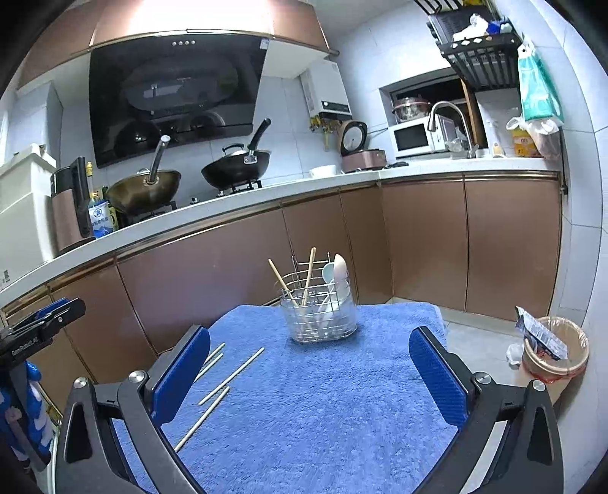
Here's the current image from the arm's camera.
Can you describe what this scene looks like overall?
This is a kitchen with brown cabinets, a pale curved-looking counter and pans on the stove, seen through a wide-angle lens. In front, a blue towel holds a clear utensil basket and some loose chopsticks. Black gripper fingers with blue pads reach in from the bottom of the view.

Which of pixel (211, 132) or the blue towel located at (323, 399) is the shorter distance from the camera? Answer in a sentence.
In the comparison between pixel (211, 132) and the blue towel located at (323, 399), the closer to the camera is the blue towel located at (323, 399).

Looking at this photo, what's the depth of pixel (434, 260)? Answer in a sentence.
The depth at pixel (434, 260) is 1020 mm.

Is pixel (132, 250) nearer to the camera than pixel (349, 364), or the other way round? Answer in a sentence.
Comparing pixel (349, 364) and pixel (132, 250), the smaller distance from the camera belongs to pixel (349, 364).

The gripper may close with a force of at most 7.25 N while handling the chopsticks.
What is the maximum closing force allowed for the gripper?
The maximum closing force is 7.25 N.

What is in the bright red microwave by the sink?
The microwave near the sink is white, not red, and its contents can't be seen.

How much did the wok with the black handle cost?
Can't tell from the photo.

